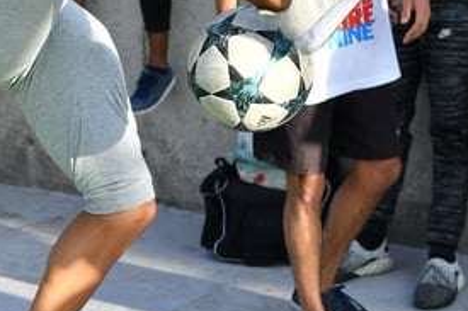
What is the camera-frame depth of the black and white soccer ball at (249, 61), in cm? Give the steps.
Edges: (249, 5), (249, 133)
Physical size across the line of sight: about 30.4 cm
Size in pixels = 133 - 5 = 128 px
Focal length: about 1500 px
Distance = focal length * physical size / size in pixels = 1500 * 30.4 / 128 = 356.2 cm
